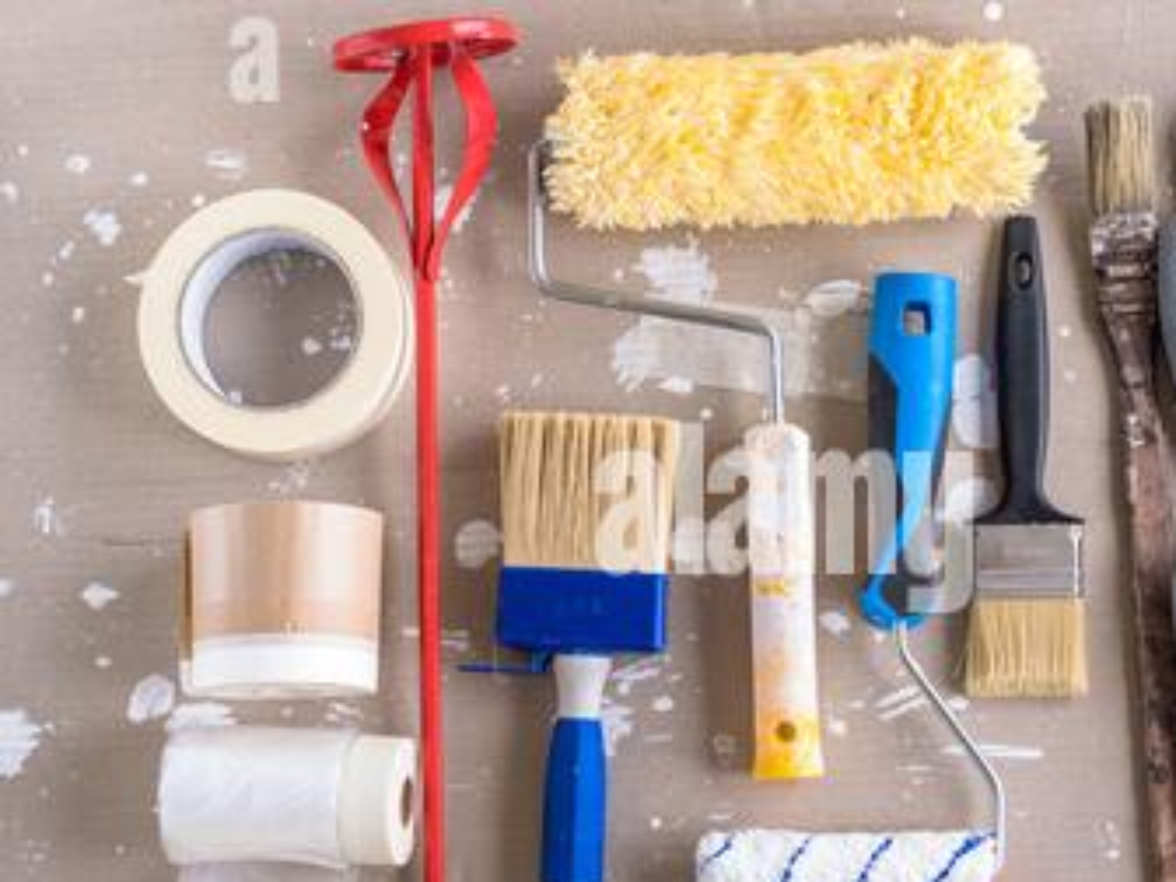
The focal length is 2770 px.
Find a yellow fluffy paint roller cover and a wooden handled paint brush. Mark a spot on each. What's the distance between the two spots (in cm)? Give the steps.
Yellow fluffy paint roller cover: pixel (796, 134), depth: about 135.4 cm
Wooden handled paint brush: pixel (1142, 498), depth: about 137.0 cm
Gap in the image plane: about 24.7 cm
Depth gap = 137.0 - 135.4 = 1.6 cm
Straight-line distance = sqrt(gap in the image plane^2 + depth gap^2) = sqrt(24.7^2 + 1.6^2) = 24.8 cm
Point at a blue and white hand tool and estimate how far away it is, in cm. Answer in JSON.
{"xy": [887, 603], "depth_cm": 136.0}
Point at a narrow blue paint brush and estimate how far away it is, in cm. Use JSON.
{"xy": [582, 624], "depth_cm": 133.8}
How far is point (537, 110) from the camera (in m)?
1.415
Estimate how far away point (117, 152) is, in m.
1.425
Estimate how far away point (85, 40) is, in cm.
143.5
